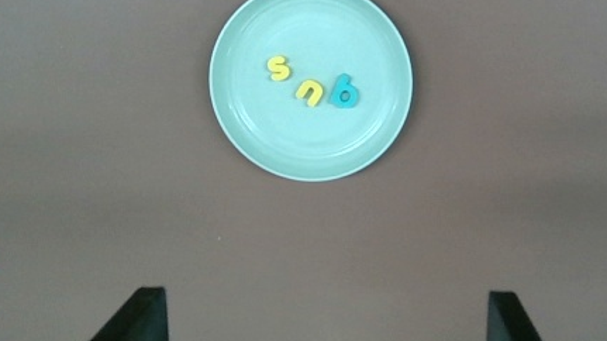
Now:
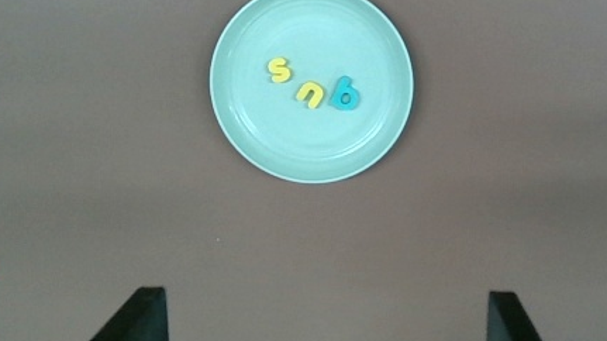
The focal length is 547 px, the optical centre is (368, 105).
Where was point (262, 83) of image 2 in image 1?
[262, 82]
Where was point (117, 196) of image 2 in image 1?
[118, 195]
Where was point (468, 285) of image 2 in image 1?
[469, 282]
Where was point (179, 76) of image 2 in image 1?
[179, 75]
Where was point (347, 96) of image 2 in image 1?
[346, 94]
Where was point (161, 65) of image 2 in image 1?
[160, 64]
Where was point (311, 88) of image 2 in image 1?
[311, 86]
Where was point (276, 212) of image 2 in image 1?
[277, 210]
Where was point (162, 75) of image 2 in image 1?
[162, 74]
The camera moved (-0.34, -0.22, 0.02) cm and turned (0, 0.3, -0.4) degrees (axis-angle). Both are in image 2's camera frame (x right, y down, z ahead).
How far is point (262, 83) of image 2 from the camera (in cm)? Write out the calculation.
In image 1: (262, 82)
Lens distortion: small
Without the rotation = (262, 82) rotated by (0, -0.3, 0.4) degrees = (259, 81)
Disparity in x = 259 - 262 = -3 px, too small to triangulate
Depth by eye ~ 55.4 cm
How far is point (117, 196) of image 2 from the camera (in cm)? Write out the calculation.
In image 1: (118, 195)
Lens distortion: small
Without the rotation = (118, 195) rotated by (0, -0.3, 0.4) degrees = (114, 193)
Disparity in x = 114 - 117 = -3 px, too small to triangulate
Depth by eye ~ 58.8 cm
